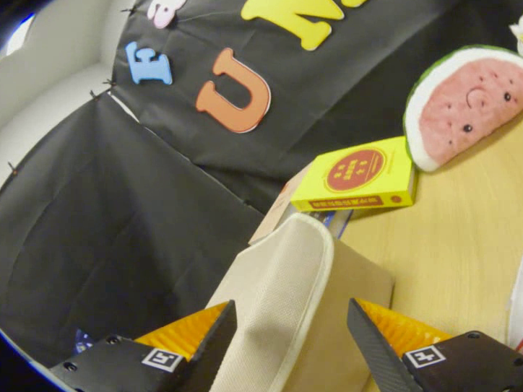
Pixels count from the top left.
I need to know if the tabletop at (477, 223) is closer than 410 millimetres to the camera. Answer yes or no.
yes
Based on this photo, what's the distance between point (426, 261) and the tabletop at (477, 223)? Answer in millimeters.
The estimated distance from the tabletop at (477, 223) to point (426, 261) is 89 millimetres.
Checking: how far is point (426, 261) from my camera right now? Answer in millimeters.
Point (426, 261) lies at roughly 227 millimetres from the camera.
